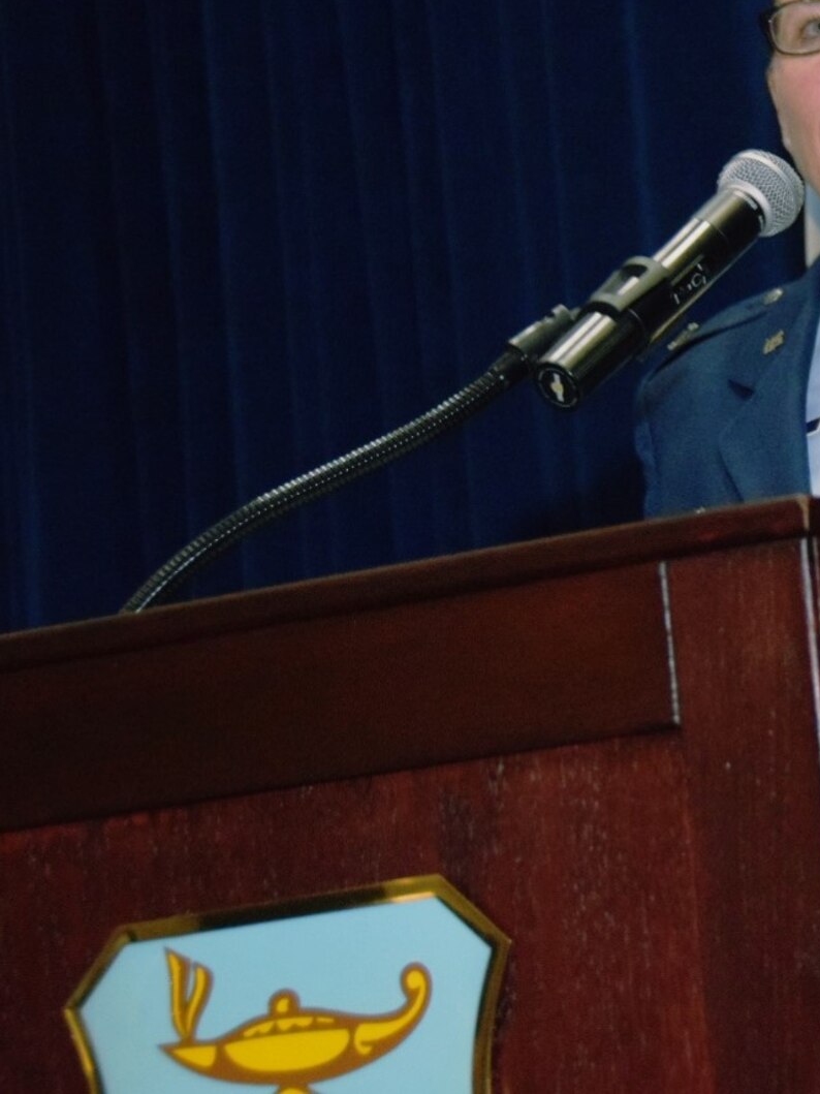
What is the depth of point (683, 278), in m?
2.923
